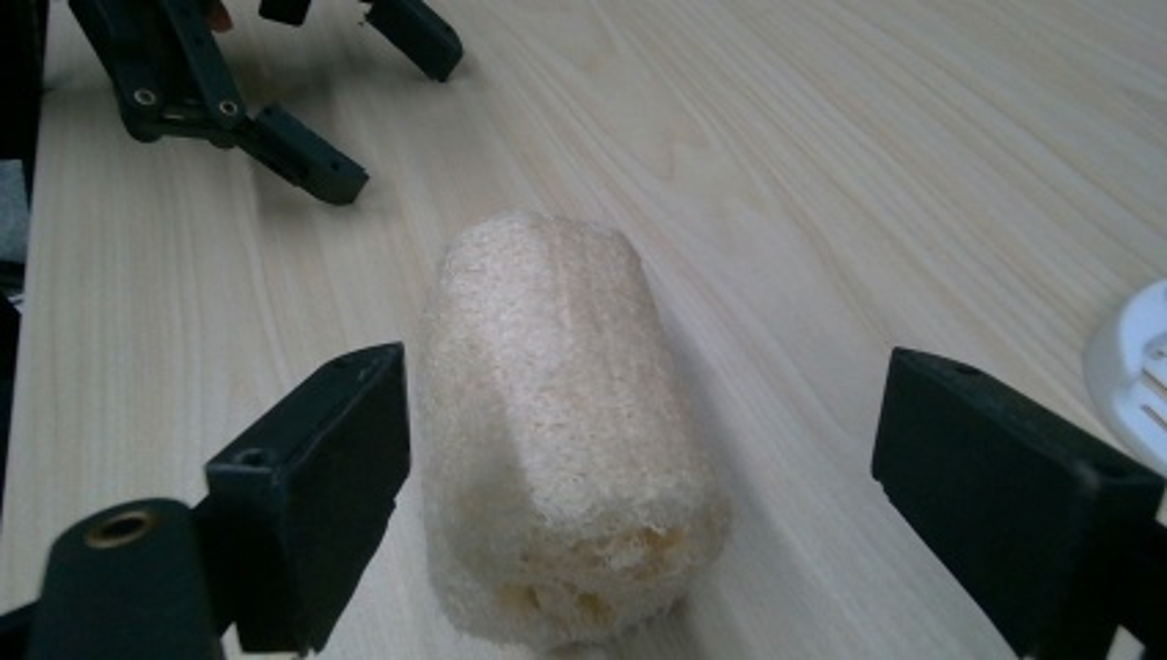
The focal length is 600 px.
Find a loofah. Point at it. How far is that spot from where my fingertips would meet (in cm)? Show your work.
Where the fingertips would meet: at (629, 364), depth ≈ 11.2 cm
Loofah: at (565, 441), depth ≈ 11.0 cm
Forward = object depth - fingertip depth = 11.0 - 11.2 = -0.2 cm
Right of the fingertips ≈ -1.2 cm
Down from the fingertips ≈ 1.4 cm
Total distance = √(forward² + right² + down²) = √((-0.2)² + (-1.2)² + 1.4²) = 1.9 cm
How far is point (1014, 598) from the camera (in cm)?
7.0
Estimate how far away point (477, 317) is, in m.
0.130
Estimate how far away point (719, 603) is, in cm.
14.8
